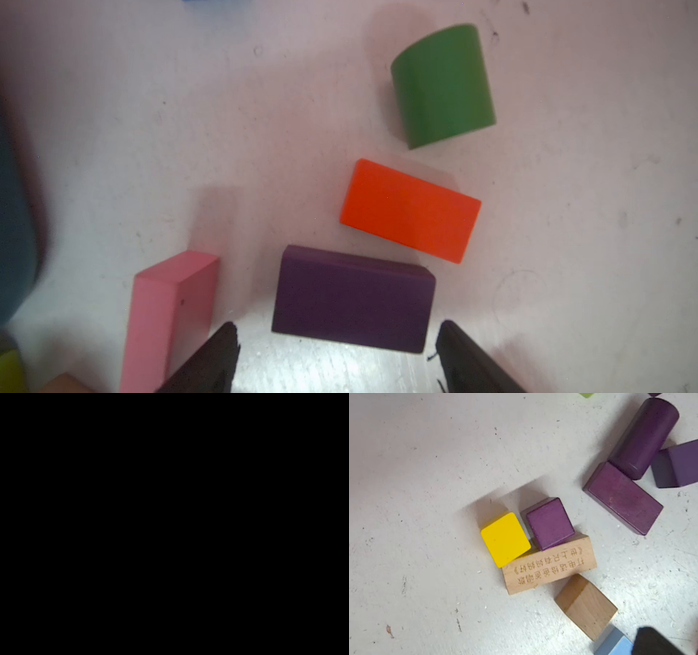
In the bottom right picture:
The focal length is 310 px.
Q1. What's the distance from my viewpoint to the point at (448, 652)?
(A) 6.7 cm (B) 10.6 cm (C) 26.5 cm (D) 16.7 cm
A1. C

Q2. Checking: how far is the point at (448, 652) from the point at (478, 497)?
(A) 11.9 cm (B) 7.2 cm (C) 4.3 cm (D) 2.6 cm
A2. A

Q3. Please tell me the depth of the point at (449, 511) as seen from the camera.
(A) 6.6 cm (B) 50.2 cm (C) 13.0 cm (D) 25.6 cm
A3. D

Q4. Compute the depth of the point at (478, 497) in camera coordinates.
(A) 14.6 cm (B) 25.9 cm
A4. B

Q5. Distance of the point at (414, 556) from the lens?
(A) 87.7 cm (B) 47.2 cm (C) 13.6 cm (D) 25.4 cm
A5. D

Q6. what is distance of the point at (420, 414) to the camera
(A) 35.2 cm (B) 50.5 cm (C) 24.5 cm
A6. C

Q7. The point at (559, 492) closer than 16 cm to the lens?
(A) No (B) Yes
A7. A

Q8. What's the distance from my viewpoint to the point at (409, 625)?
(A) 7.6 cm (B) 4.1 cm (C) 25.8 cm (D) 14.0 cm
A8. C

